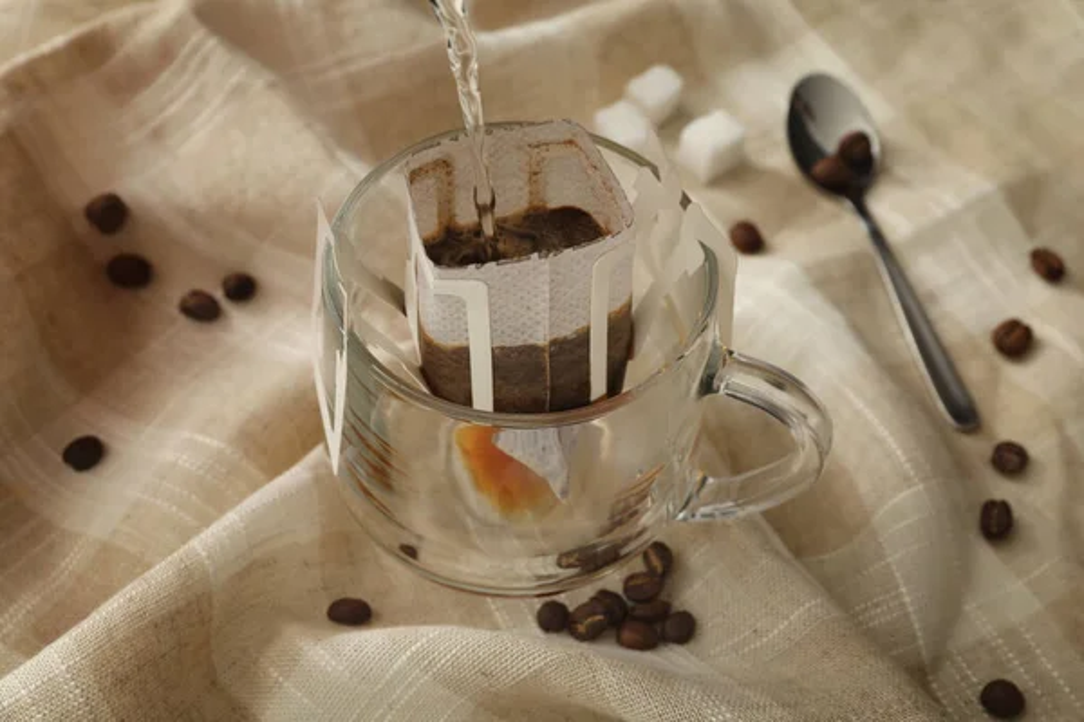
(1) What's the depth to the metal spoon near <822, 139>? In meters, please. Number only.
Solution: 0.550
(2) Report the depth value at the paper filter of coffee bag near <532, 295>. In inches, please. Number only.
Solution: 15.6
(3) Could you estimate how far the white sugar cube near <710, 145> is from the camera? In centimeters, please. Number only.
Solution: 53.6
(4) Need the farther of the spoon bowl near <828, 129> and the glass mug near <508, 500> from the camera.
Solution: spoon bowl
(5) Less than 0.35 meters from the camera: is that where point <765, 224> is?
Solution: No.
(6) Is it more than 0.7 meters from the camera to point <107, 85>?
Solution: No.
